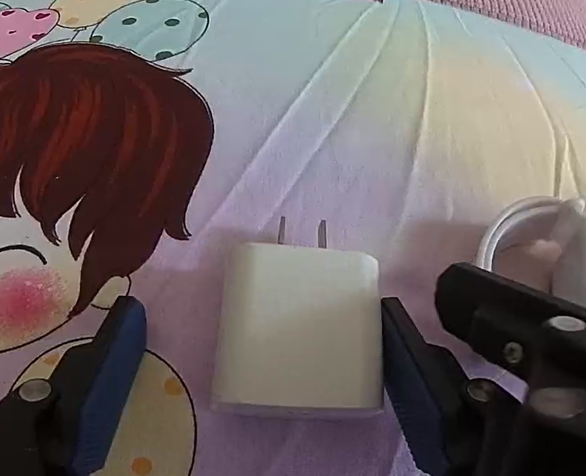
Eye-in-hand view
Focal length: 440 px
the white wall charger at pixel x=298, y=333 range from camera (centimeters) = 10.4
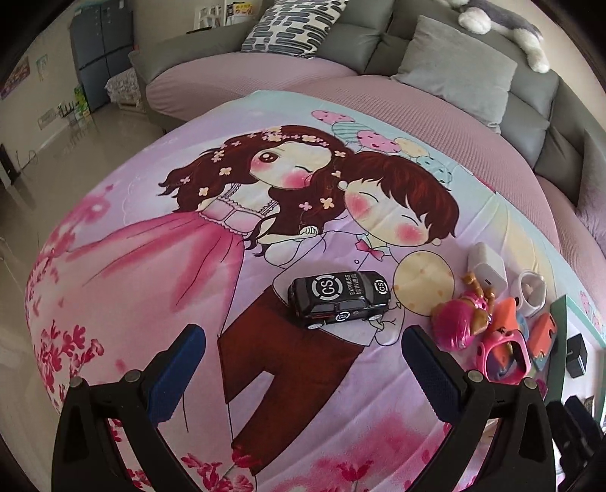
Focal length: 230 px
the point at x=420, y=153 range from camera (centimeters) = 28.3
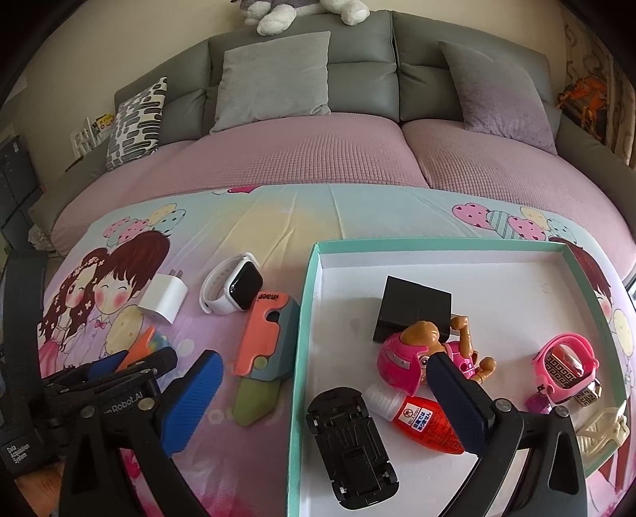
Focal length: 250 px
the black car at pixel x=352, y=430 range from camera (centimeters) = 11.7
